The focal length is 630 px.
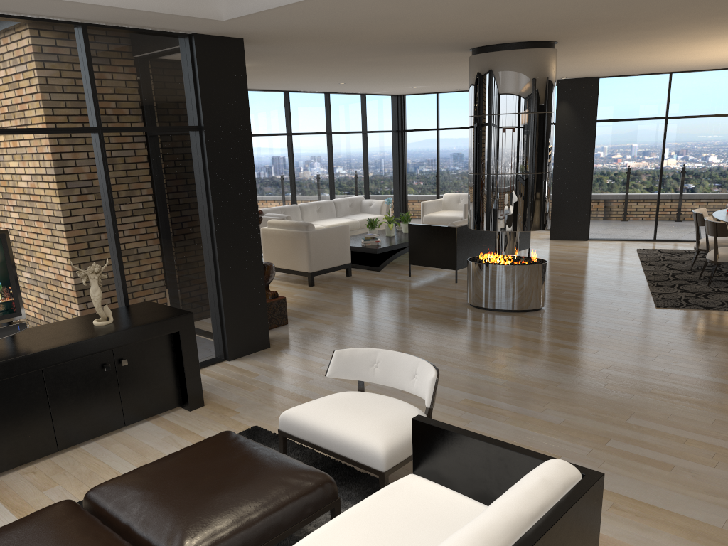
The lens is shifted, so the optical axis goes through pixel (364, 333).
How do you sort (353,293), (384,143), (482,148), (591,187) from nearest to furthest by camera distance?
(482,148)
(353,293)
(591,187)
(384,143)

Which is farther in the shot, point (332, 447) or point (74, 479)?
point (74, 479)

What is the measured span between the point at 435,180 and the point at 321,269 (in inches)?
216

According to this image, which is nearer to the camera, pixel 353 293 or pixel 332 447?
pixel 332 447

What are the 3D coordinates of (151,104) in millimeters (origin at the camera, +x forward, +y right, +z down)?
(4869, -1652, -1771)

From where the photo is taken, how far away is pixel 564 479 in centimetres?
208

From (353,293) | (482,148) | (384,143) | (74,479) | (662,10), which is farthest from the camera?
(384,143)

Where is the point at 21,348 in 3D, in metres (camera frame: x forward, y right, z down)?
(3.86, -2.10, 0.10)

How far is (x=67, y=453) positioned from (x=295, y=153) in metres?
8.12

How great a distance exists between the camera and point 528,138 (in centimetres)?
636

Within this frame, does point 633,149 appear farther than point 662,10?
Yes

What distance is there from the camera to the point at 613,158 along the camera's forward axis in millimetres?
10800

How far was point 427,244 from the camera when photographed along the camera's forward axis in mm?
8575

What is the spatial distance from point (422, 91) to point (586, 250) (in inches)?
180

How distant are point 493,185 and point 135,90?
3.61m

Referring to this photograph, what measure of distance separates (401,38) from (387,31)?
0.41 meters

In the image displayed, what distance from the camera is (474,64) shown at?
253 inches

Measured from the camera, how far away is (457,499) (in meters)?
2.50

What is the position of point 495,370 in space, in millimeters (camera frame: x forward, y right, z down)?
(5241, 1095, 314)

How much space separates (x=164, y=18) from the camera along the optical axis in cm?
433

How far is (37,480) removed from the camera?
379cm

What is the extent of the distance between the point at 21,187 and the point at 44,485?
2027 millimetres

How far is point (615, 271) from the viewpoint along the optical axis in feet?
28.5
